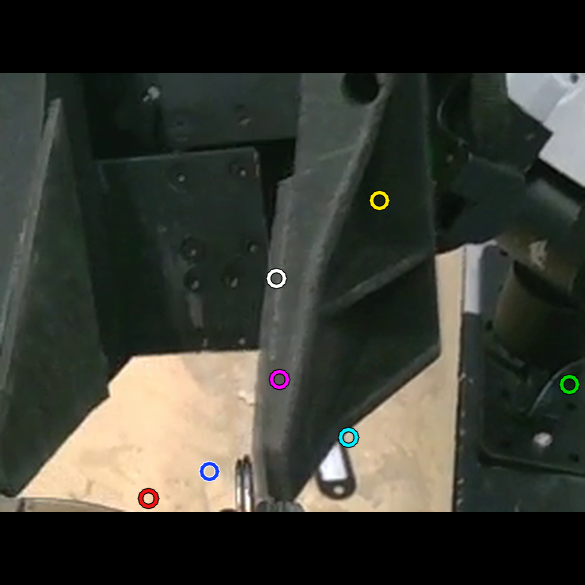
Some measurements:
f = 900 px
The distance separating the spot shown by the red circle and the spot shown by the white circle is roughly 33.5 cm.
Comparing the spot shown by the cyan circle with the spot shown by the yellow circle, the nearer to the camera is the spot shown by the yellow circle.
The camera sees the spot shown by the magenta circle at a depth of 14.6 cm.
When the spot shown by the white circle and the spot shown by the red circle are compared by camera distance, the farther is the spot shown by the red circle.
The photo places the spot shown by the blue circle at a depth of 48.3 cm.
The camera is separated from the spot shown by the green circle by 54.1 cm.
